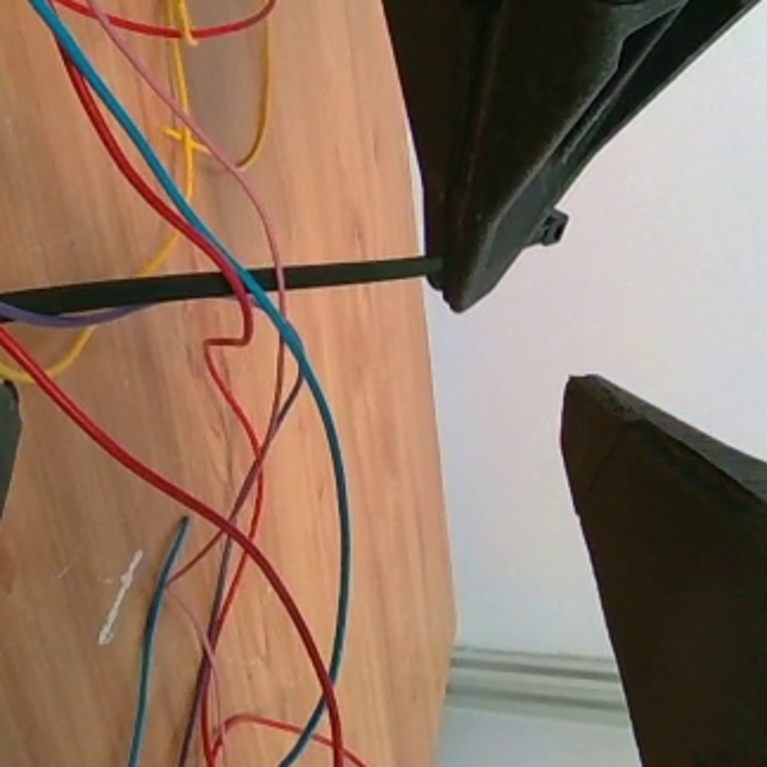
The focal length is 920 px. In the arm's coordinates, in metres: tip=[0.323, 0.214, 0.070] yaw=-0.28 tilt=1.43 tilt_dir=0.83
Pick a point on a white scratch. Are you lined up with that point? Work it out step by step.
White scratch: pixel (105, 633)
Spot straight below the gripper: (43, 400)
Error right in the picture ≈ 0.052 m
Error up in the picture ≈ -0.047 m
Picture right, in the arm's axes = (cos(yaw), sin(yaw)) = (cos(-0.28), sin(-0.28)) = (0.961, -0.276)
Picture up, in the arm's axes = (-sin(yaw), cos(yaw)) = (0.276, 0.961)
Move = error right × picture right + error up × picture up = 0.052 × (0.961, -0.276) + (-0.047) × (0.276, 0.961) = (0.037, -0.060) m
Goal = tip + move = (0.323, 0.214) + (0.037, -0.060) = (0.360, 0.154) m
Distance to move = √(0.037² + (-0.060)²) = 0.070 m
Lined up (within 0.02 m)? 0.070 ≥ 0.02, so no
